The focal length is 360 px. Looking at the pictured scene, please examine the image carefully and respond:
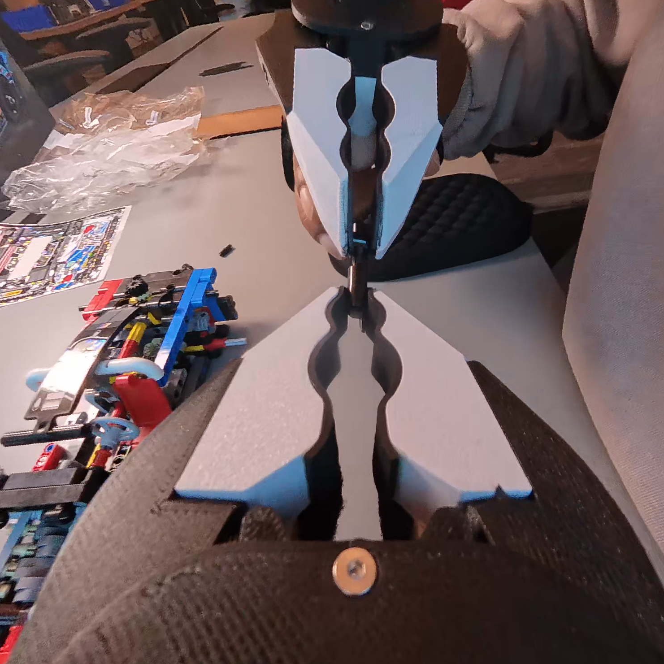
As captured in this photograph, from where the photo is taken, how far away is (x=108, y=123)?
0.520 m

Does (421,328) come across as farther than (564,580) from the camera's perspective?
Yes

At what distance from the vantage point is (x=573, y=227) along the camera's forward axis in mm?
356

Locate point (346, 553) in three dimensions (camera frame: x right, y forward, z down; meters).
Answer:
(0.002, 0.053, 0.032)

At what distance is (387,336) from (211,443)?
0.053 m

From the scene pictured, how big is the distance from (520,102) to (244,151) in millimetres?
411

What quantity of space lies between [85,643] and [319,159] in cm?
13.9

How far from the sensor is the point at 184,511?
0.064m

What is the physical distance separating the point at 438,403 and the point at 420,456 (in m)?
0.015

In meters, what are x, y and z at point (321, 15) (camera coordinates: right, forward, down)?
(-0.004, 0.162, -0.145)

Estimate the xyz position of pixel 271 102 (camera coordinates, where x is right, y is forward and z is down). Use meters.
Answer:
(-0.094, 0.581, -0.369)

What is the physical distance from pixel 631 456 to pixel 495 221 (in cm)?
20.4

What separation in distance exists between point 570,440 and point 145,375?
0.240m

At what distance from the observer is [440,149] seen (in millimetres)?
173

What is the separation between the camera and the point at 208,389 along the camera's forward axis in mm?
88

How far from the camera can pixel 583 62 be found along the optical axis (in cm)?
25.1

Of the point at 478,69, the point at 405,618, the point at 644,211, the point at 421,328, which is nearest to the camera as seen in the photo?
the point at 405,618

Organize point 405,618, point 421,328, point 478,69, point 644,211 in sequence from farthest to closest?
point 478,69 > point 644,211 > point 421,328 > point 405,618

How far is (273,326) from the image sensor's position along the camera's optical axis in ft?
0.964

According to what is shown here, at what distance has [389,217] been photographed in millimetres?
130

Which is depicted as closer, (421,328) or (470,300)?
(421,328)

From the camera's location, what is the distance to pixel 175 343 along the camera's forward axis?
0.236 metres

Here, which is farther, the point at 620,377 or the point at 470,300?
the point at 470,300
